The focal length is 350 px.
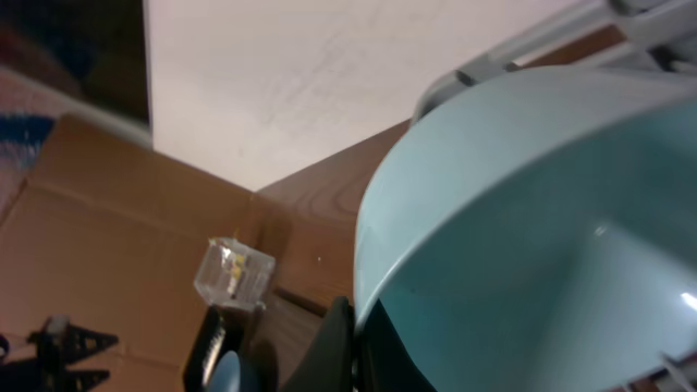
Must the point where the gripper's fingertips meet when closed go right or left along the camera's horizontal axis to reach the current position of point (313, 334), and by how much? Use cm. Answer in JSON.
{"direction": "left", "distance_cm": 4.4}

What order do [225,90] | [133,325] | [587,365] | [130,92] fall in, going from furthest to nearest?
[130,92] → [133,325] → [225,90] → [587,365]

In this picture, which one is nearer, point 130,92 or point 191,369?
point 191,369

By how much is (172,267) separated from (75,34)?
78.9cm

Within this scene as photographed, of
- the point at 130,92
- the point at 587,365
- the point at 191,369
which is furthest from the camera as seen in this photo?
the point at 130,92

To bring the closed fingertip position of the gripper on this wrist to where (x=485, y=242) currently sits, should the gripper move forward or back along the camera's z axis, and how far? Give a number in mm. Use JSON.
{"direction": "forward", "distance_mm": 51}

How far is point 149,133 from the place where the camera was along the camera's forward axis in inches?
44.55

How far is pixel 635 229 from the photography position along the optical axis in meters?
0.132

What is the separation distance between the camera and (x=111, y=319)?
1037mm

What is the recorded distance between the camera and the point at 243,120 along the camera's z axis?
0.685m

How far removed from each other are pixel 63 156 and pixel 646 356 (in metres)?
1.333

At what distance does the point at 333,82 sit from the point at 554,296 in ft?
1.279

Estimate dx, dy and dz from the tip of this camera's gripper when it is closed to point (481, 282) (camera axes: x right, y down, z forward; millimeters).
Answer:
(59, 3, 57)

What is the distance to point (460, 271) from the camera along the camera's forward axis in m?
0.148

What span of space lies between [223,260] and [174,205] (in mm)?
422

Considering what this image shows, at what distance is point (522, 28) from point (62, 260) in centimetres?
124.6

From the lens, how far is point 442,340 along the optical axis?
143mm

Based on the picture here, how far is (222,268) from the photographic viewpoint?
0.856m

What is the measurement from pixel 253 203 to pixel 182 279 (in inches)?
13.01

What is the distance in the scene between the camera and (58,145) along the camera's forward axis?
3.422 feet

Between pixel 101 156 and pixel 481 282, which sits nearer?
pixel 481 282

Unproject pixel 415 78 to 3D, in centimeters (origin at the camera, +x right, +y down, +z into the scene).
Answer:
(8.2, -13.5, 41.1)

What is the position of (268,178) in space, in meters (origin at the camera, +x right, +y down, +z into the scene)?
(-0.223, -0.048, 1.028)

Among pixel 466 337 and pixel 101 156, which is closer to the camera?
pixel 466 337

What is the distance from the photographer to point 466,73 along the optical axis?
24.3 cm

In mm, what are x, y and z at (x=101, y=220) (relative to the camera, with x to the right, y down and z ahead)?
(-740, 79, 1066)

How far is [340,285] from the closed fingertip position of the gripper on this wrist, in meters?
0.386
